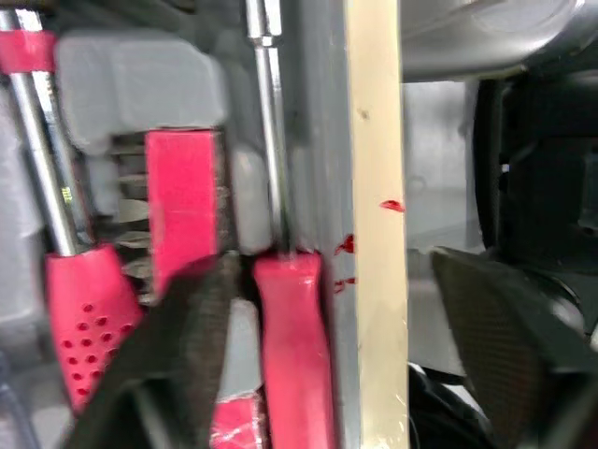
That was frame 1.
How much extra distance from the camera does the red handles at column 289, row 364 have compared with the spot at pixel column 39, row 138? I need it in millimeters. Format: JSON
{"value_mm": 28}
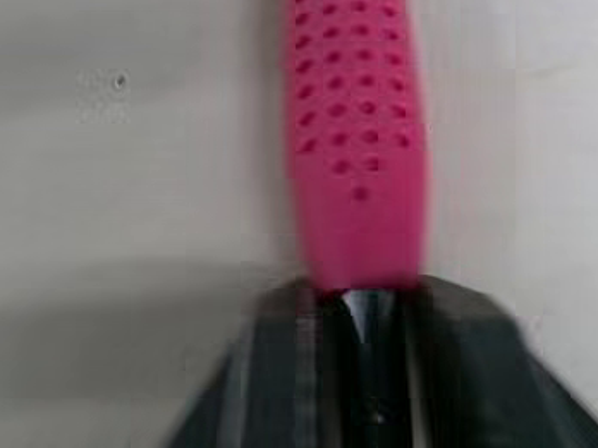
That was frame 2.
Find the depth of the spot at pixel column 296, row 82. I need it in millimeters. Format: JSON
{"value_mm": 101}
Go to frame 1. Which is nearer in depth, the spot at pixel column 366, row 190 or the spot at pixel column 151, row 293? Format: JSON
{"value": "spot at pixel column 151, row 293"}
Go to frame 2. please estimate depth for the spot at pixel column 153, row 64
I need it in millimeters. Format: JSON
{"value_mm": 112}
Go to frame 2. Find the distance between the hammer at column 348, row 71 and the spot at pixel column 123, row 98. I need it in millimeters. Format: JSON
{"value_mm": 37}
